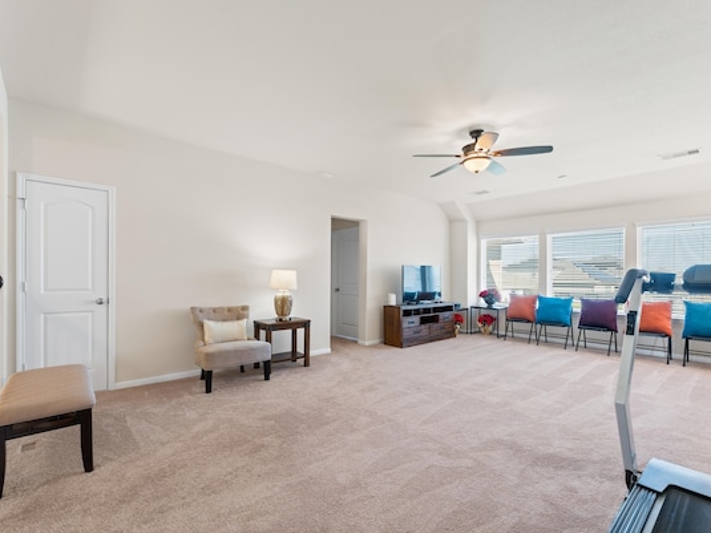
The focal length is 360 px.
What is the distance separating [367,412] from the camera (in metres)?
3.19

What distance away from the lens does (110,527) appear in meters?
1.76

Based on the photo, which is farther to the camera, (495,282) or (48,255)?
(495,282)

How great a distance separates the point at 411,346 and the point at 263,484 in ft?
13.9

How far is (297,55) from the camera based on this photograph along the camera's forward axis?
2515mm

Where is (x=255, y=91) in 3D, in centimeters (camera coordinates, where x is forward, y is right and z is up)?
(301, -82, 144)

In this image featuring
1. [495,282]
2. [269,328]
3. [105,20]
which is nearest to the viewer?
[105,20]

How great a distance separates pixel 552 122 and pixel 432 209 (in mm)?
3952

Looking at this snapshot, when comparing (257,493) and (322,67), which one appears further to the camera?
(322,67)

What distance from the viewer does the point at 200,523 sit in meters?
1.79

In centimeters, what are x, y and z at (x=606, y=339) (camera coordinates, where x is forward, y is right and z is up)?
(611, 425, -124)

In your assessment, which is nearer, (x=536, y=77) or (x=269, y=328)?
(x=536, y=77)

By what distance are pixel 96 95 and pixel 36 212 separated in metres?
1.23

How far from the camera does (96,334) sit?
3.63 m

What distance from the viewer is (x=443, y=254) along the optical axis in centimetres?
773

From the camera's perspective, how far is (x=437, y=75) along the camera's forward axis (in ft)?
8.92

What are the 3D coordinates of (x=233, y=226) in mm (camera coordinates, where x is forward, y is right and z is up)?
(4585, -1536, 499)

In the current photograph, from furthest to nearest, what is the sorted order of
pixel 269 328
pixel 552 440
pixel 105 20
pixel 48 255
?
1. pixel 269 328
2. pixel 48 255
3. pixel 552 440
4. pixel 105 20

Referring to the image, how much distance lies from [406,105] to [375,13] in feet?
3.73

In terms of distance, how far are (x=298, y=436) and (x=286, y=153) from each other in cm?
325

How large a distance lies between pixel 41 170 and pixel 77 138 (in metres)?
0.44

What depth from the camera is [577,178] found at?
553 centimetres

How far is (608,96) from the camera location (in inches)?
118
